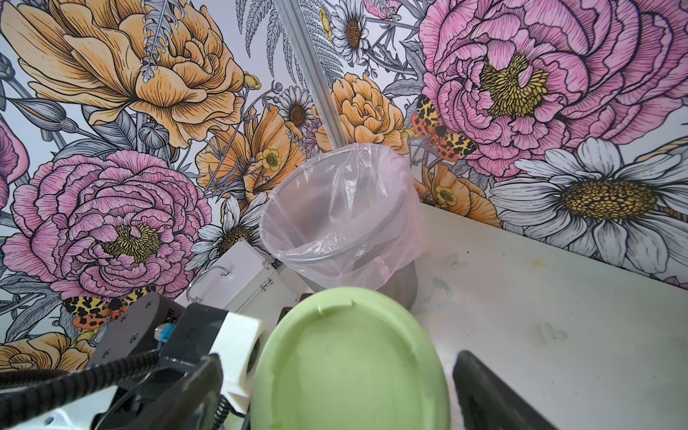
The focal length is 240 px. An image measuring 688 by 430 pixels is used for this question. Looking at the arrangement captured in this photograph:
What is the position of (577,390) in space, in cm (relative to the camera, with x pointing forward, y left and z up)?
(35.2, -35.2, -22.7)

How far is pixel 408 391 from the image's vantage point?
3.90 inches

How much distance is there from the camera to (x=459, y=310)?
0.480 meters

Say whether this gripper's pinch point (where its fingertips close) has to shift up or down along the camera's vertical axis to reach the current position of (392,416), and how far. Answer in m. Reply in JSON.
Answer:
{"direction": "down", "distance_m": 0.022}

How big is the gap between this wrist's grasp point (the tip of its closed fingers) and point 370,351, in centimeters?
2.0

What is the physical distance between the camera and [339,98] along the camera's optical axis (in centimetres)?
68.7

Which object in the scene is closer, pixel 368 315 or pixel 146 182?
pixel 368 315

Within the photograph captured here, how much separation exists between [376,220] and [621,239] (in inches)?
17.50

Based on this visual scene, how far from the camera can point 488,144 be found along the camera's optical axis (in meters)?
0.468

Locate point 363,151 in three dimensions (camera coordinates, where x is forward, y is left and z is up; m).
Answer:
(0.451, -0.048, 0.128)

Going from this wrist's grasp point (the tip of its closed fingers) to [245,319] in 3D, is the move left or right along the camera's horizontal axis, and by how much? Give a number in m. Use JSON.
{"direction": "left", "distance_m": 0.050}

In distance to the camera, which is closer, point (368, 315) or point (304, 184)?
point (368, 315)

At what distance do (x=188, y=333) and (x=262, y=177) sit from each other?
59.5 centimetres

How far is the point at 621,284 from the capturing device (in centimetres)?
41.4

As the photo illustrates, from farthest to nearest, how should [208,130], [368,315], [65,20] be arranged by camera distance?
[208,130], [65,20], [368,315]

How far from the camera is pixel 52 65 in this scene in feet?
1.282

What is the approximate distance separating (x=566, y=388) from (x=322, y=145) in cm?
73.7

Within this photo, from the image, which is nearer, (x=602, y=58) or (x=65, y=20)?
(x=602, y=58)

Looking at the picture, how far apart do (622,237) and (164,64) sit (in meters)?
0.889

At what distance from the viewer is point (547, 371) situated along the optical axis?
37.7 cm

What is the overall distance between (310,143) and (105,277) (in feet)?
1.916

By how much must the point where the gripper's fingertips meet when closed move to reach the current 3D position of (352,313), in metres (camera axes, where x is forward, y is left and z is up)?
(0.019, -0.006, 0.011)

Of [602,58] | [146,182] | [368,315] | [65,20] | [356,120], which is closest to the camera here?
[368,315]

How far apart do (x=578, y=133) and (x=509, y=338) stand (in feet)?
1.072

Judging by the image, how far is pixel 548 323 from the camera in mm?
416

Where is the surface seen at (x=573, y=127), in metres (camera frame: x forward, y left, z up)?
(0.362, -0.355, 0.136)

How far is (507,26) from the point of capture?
34.4cm
